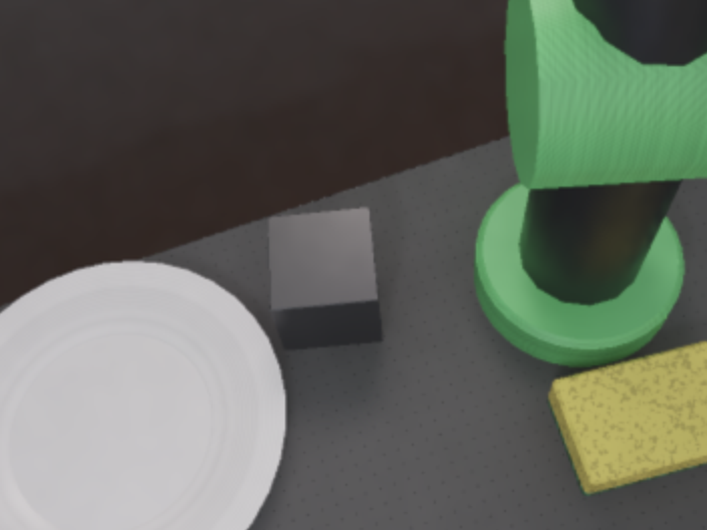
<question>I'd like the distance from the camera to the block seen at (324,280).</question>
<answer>about 48.9 cm</answer>
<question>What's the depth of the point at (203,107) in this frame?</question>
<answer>about 97.8 cm</answer>
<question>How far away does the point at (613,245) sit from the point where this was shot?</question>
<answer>about 43.6 cm</answer>
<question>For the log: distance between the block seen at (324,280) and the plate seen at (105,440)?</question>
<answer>about 16.4 cm</answer>
